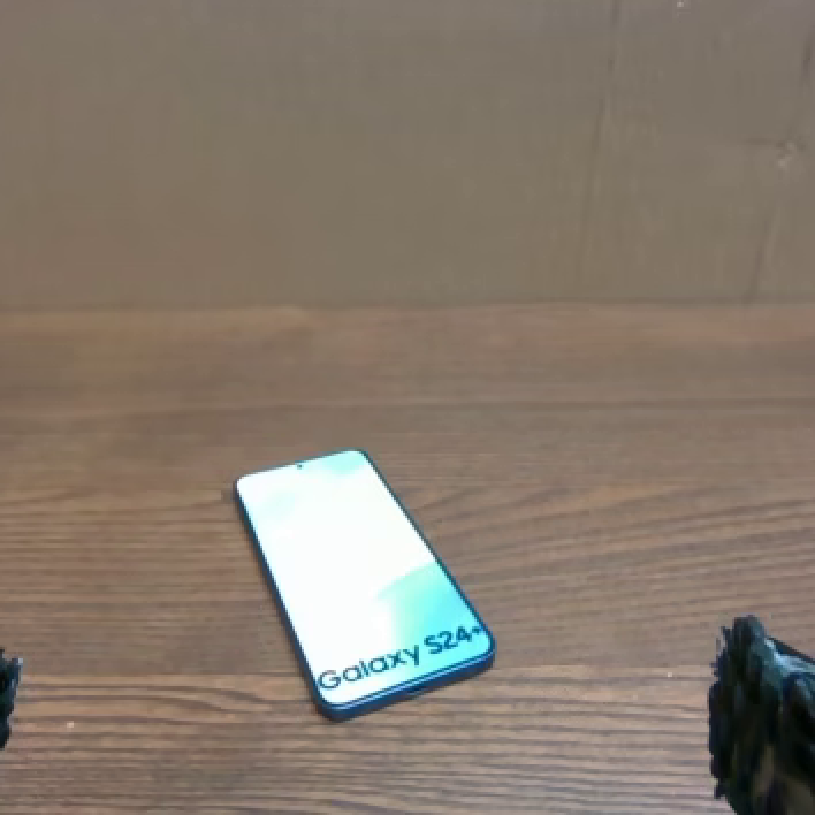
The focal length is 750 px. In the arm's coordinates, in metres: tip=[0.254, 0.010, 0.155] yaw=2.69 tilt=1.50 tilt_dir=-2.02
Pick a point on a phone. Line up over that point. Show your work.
Phone: at (392, 634)
Going straight down, the gripper lands: below the picture
Gap right in the picture ≈ 0.010 m
Gap up in the picture ≈ 0.151 m
Picture right, in the arm's axes = (cos(yaw), sin(yaw)) = (cos(2.69), sin(2.69)) = (-0.900, 0.436)
Picture up, in the arm's axes = (-sin(yaw), cos(yaw)) = (-0.436, -0.900)
Move = gap right × picture right + gap up × picture up = 0.010 × (-0.900, 0.436) + 0.151 × (-0.436, -0.900) = (-0.075, -0.132) m
New position = tip + move = (0.254, 0.010) + (-0.075, -0.132) = (0.179, -0.122) m
Length of the move = √((-0.075)² + (-0.132)²) = 0.152 m
Already lined up (within 0.02 m)? 0.152 ≥ 0.02, so no
